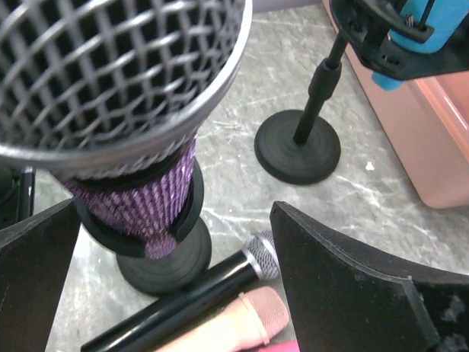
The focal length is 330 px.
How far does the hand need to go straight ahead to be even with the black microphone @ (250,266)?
approximately 0.058 metres
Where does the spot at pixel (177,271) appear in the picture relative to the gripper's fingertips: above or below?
below
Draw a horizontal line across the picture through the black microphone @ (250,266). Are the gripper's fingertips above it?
yes
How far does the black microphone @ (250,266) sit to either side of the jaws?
right: 0.071 metres
